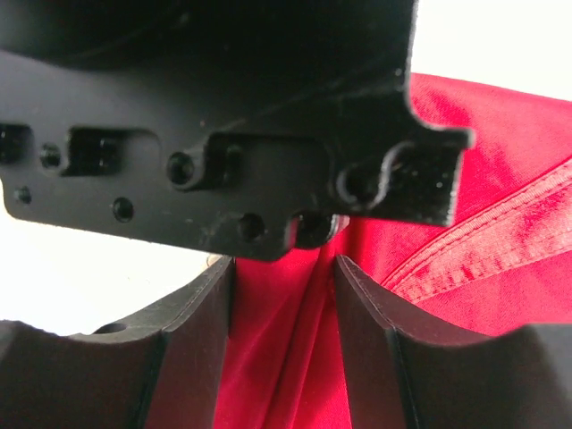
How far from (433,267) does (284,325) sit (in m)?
0.071

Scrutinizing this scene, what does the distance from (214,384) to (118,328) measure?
5.1 centimetres

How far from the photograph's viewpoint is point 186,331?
80mm

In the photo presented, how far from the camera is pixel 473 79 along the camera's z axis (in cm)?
14.3

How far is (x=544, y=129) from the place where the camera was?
0.482 feet

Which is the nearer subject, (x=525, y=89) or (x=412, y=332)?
(x=412, y=332)

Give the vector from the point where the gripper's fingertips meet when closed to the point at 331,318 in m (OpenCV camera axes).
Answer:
(0.021, 0.024, 0.001)

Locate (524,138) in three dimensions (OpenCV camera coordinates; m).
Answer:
(0.101, -0.034, 0.147)

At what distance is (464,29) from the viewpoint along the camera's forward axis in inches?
5.46

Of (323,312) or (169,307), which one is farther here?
(323,312)

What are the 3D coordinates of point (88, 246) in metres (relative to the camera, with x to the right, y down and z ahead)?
(-0.085, 0.012, 0.151)

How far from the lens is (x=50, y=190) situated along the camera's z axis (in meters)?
0.055

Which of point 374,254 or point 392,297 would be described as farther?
point 374,254

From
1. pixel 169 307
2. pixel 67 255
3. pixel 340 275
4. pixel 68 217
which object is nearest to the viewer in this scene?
pixel 68 217

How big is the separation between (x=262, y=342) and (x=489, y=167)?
0.122m

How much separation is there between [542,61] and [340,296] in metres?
0.127

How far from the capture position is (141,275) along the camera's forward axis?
15.4 cm

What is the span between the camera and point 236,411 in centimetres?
15.1

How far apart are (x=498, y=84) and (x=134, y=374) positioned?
0.535 ft

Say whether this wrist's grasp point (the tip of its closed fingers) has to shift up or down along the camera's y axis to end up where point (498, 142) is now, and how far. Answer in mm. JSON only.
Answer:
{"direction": "up", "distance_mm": 51}

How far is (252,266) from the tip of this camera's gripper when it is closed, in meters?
0.014

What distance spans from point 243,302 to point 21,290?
99 millimetres

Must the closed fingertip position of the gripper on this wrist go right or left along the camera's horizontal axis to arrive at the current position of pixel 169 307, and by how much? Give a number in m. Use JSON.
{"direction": "left", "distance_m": 0.028}

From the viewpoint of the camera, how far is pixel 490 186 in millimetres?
151

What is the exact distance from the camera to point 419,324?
0.077 m

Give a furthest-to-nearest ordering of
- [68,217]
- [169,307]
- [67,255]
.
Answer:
1. [67,255]
2. [169,307]
3. [68,217]

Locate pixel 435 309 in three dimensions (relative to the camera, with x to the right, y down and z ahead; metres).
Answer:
(0.068, 0.041, 0.158)
